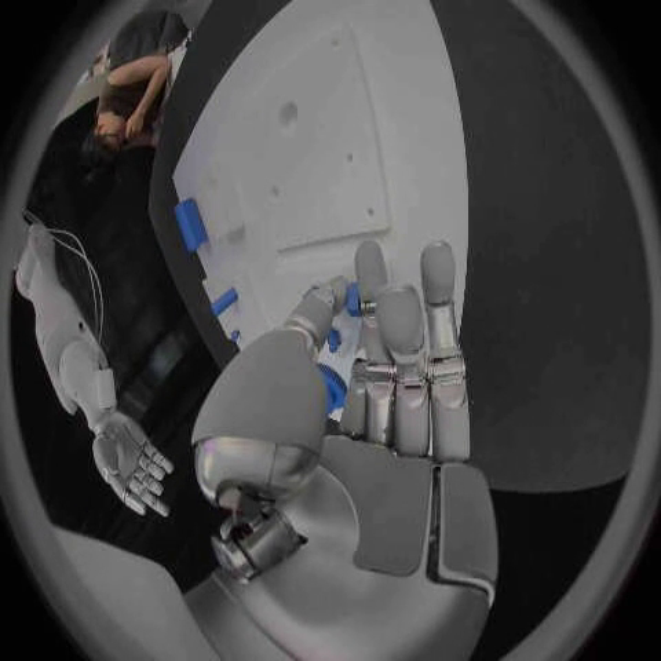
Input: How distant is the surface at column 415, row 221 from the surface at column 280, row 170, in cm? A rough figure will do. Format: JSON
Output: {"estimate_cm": 11}
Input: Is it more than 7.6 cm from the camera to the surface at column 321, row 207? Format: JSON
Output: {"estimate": true}
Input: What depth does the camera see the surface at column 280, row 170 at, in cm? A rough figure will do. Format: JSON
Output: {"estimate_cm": 12}
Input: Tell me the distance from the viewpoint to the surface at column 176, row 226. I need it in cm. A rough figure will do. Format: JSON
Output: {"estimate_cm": 29}
